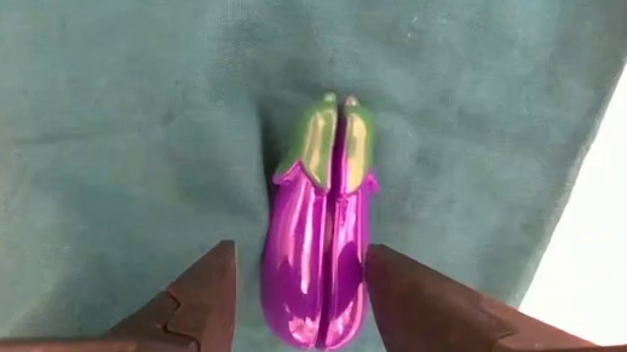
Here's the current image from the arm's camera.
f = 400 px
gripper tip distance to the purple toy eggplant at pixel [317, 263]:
0.7 centimetres.
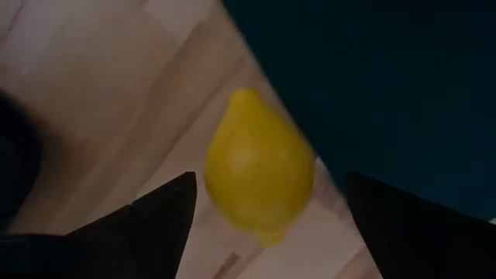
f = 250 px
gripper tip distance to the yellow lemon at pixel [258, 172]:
1.1 centimetres.
